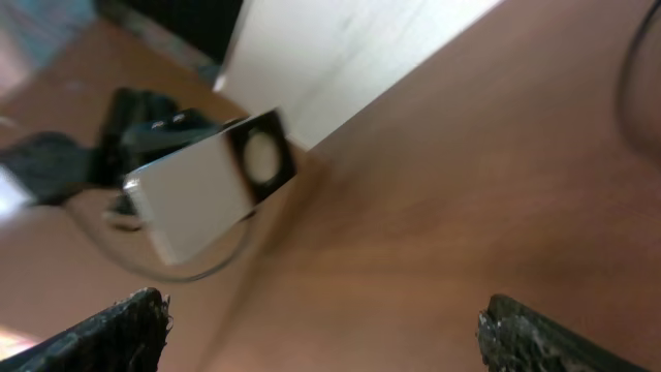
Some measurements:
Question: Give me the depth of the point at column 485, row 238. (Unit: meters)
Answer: around 0.297 m

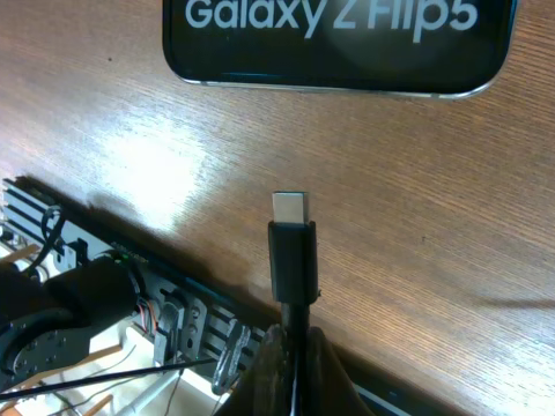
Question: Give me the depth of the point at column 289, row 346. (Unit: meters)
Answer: around 0.082 m

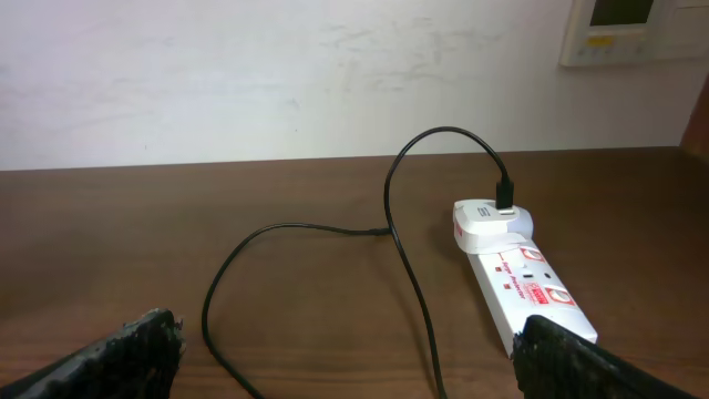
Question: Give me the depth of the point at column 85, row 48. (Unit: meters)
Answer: around 0.544 m

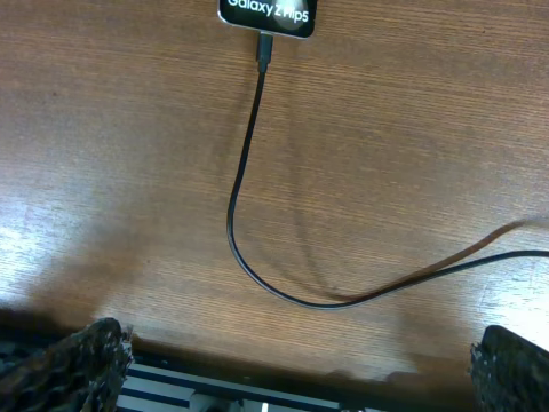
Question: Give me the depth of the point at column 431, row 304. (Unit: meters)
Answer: around 0.291 m

